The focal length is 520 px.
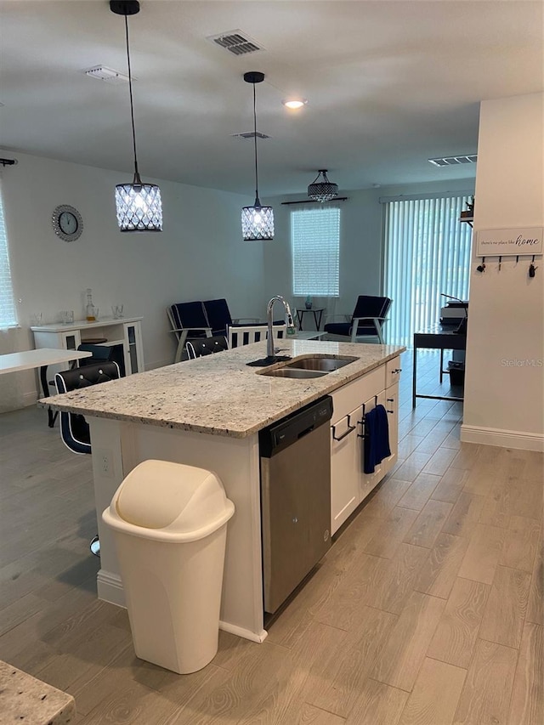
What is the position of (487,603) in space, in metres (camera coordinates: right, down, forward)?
(0.87, 0.97, 2.09)

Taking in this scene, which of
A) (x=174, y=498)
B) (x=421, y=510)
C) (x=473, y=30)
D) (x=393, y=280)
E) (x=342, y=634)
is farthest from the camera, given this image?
(x=393, y=280)

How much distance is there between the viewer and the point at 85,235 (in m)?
5.84

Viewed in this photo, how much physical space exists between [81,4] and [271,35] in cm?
85

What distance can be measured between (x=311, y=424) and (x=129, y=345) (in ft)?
14.2

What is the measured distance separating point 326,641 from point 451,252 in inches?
262

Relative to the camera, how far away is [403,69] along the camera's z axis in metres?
2.91

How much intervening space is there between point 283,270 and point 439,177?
2980mm

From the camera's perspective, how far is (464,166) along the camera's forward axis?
6.21 meters

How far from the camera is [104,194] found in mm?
5980

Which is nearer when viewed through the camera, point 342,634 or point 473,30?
point 342,634

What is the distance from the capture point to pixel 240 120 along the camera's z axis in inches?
154

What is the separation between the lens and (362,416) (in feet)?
8.79

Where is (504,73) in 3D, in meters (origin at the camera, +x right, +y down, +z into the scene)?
(1.34, -1.66, 2.98)

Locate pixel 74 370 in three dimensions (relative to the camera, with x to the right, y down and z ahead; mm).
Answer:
(-1096, 42, 2879)

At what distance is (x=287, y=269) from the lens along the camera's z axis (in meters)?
8.96

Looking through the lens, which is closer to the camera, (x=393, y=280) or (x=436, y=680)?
(x=436, y=680)

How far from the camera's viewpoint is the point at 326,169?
6.21 meters

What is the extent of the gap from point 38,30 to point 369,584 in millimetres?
2899

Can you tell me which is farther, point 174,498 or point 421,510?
point 421,510

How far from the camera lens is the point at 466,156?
5605 mm

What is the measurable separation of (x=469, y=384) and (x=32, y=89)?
3.53 m

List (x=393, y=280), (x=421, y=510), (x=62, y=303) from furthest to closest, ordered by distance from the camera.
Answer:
(x=393, y=280) > (x=62, y=303) > (x=421, y=510)
